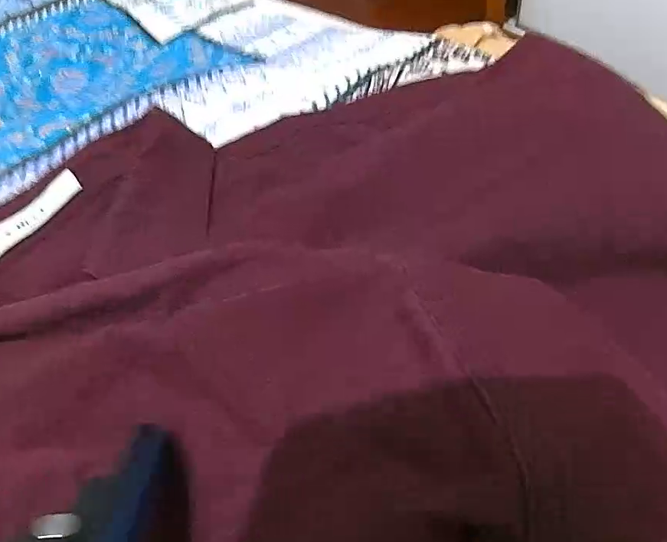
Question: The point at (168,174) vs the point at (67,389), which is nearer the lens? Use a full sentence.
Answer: Looking at the point at (168,174) and the point at (67,389), the camera sits closer to the point at (67,389).

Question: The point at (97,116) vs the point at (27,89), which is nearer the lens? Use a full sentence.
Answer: Looking at the point at (97,116) and the point at (27,89), the camera sits closer to the point at (97,116).

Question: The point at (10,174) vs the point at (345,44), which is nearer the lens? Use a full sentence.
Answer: Looking at the point at (10,174) and the point at (345,44), the camera sits closer to the point at (10,174).

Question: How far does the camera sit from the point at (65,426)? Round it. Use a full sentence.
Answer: From where the picture was taken, the point at (65,426) is about 5 inches away.

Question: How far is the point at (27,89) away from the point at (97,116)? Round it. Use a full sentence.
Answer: The straight-line distance between the point at (27,89) and the point at (97,116) is 5 inches.

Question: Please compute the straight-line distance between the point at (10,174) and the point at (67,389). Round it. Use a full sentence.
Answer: Measured point to point, the point at (10,174) and the point at (67,389) are 7 inches apart.

